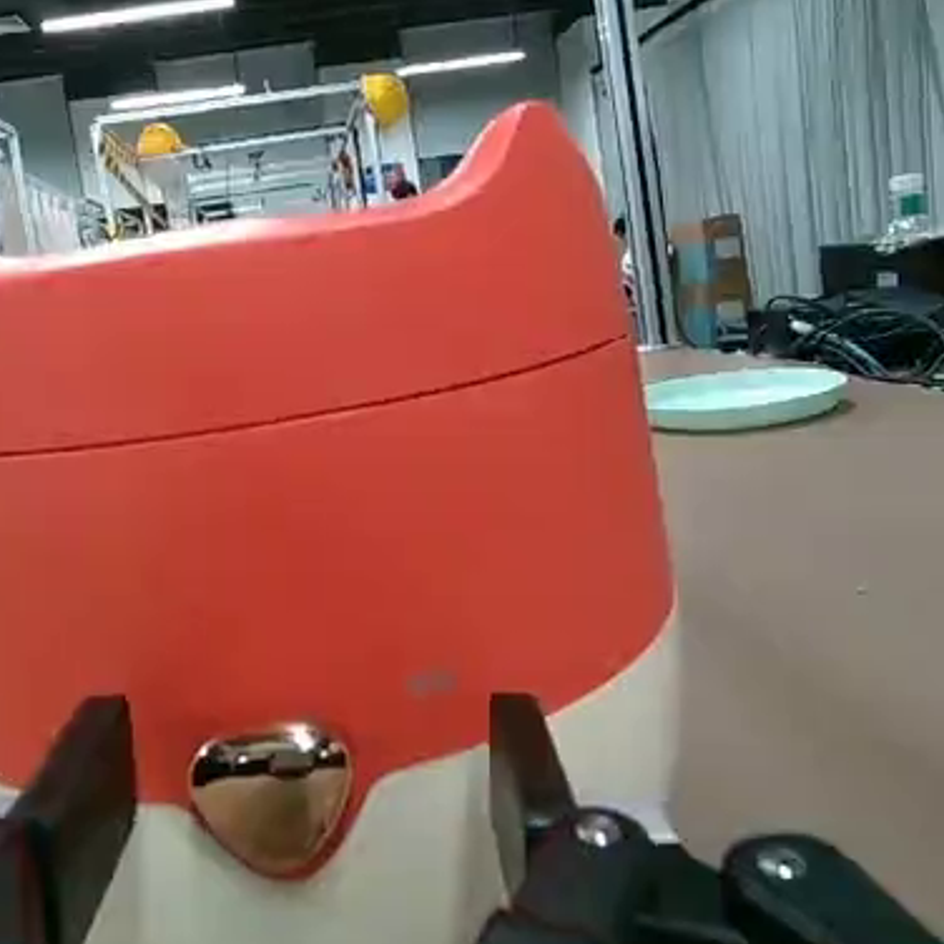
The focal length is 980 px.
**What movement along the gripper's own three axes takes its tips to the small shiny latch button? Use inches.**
0.3 to the left, 0.4 down and 0.1 back

